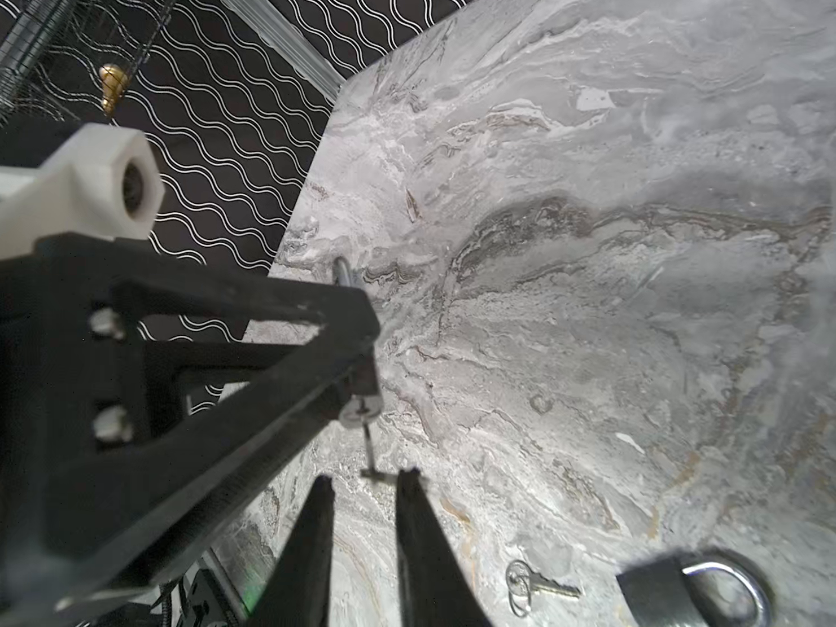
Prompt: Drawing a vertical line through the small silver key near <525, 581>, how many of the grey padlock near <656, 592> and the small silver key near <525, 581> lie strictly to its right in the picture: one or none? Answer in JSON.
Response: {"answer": "one"}

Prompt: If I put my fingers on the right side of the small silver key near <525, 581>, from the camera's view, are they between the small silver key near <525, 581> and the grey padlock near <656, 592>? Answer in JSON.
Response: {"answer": "yes"}

